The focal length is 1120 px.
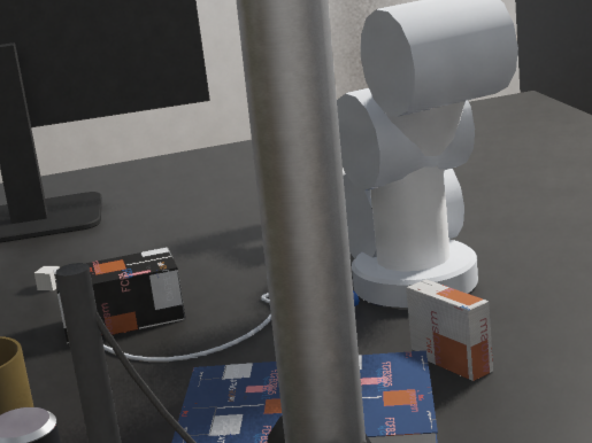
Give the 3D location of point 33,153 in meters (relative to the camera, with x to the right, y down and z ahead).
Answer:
(-0.394, -0.103, 1.662)

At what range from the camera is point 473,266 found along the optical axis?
1.273 meters

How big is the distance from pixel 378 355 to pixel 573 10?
1.601 m

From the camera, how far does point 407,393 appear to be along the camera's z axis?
1009 mm

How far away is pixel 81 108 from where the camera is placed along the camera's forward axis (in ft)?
5.506

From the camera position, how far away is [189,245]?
1539 mm

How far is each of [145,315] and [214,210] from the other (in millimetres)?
415

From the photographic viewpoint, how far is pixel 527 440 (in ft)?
3.185

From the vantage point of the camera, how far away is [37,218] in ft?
5.557

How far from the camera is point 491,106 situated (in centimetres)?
207.0

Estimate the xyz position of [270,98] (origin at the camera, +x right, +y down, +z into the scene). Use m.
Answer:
(-0.014, -0.070, 0.629)

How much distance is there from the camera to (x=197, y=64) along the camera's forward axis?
1684mm

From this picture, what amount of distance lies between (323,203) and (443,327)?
0.474 m

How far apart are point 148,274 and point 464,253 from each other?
36.4 cm

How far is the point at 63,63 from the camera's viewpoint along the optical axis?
65.11 inches

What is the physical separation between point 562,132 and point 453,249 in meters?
0.619

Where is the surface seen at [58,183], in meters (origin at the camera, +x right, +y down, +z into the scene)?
(-0.413, -0.067, 1.919)
